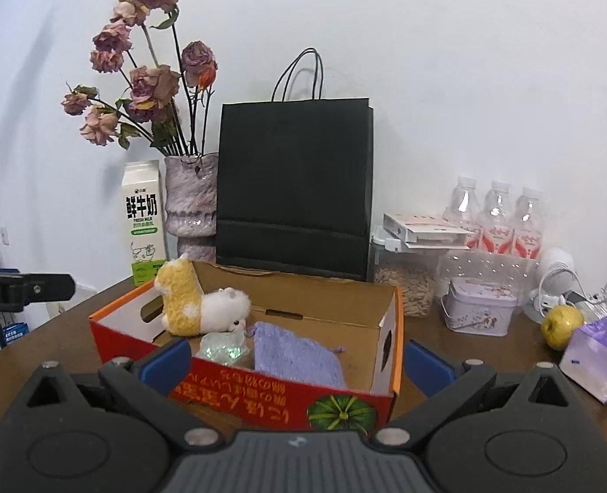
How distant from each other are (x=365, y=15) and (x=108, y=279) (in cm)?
93.9

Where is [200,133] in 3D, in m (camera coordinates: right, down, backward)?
(-0.185, -0.207, -0.548)

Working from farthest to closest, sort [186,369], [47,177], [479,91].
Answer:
[47,177] > [479,91] > [186,369]

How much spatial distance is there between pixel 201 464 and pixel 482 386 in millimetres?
69

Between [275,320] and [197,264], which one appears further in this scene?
[197,264]

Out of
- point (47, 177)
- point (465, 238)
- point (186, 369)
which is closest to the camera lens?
point (186, 369)

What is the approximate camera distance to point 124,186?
51.4cm

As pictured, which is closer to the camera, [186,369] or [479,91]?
[186,369]

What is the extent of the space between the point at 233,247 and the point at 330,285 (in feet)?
0.63

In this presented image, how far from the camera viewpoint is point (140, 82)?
40.2 centimetres

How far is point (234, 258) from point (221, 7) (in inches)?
21.30

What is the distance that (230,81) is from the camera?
0.59 meters

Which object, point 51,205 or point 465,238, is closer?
point 465,238

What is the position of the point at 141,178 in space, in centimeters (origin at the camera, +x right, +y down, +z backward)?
(-29.1, -12.7, -53.0)

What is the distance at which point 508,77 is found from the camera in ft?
1.42

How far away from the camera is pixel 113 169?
73.5 centimetres

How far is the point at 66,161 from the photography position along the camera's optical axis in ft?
2.60

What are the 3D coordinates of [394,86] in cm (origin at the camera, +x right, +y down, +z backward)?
(15.8, -28.1, -50.5)

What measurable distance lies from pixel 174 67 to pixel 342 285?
599mm

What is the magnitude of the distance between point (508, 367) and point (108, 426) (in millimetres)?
445

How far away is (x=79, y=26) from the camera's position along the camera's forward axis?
0.66 metres

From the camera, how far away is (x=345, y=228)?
0.48m

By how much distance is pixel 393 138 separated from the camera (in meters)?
0.53
